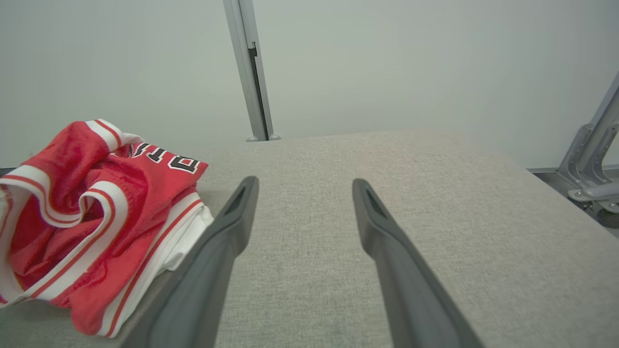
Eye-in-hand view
- Can you tell how far the garment seen at [97, 208] is from the camera, in cm? Leave out the unit.
= 18.1
- depth from camera for the surface at [333, 231]
(in cm) Leave out the unit.
= 23.0
- Which is closer to the camera if you compare the surface at [118, 324] and the surface at [521, 201]?
= surface at [118, 324]
- Estimate the distance between the camera and the surface at [53, 286]. (in cm) Leave out the unit.
= 15.2
- Would you say the surface at [243, 239] sits under 19 cm away from the camera? True or false?
= true
- Q: distance between the garment seen at [97, 208] and the surface at [333, 231], in cm? Leave out the unit.
= 20.0
